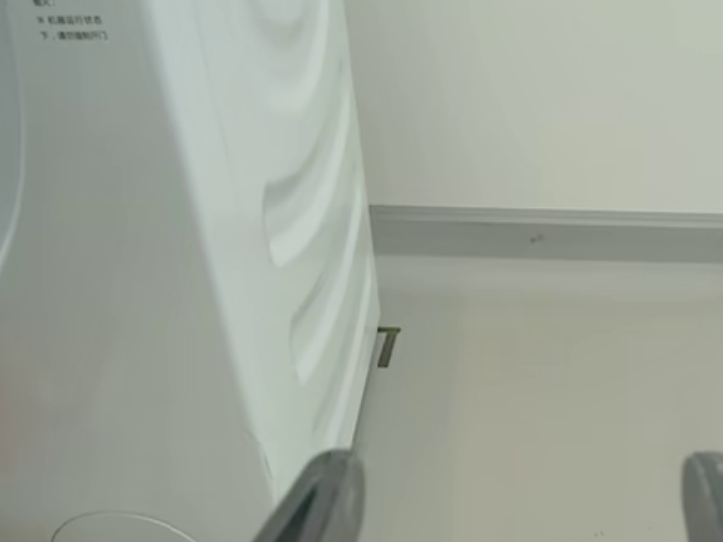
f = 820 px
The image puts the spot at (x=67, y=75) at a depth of 38cm.
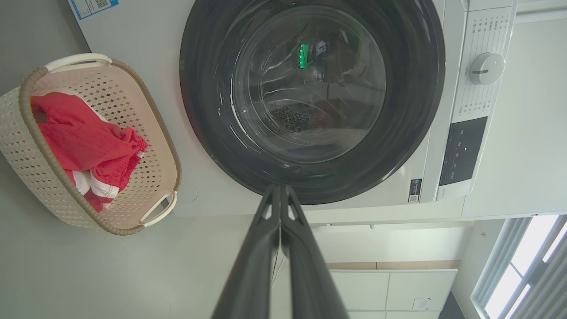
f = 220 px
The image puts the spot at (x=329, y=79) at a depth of 43cm.
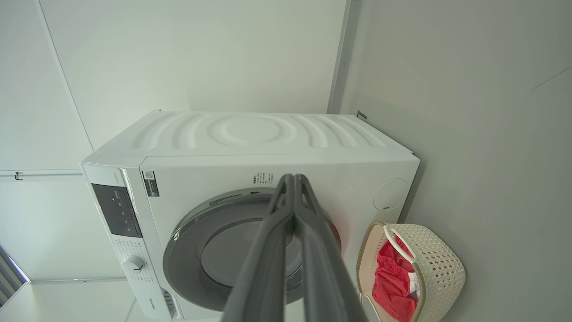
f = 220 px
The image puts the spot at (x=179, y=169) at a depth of 41cm.
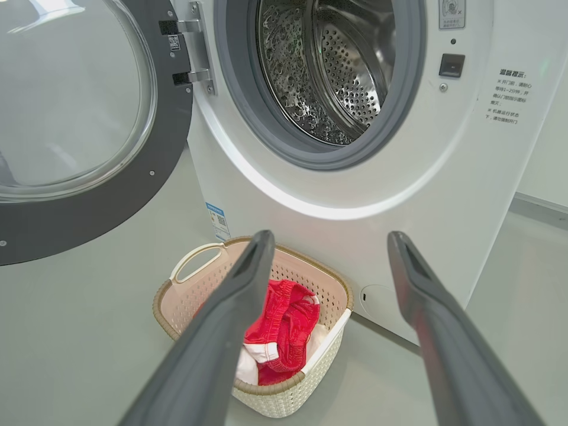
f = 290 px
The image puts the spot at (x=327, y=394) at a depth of 45cm.
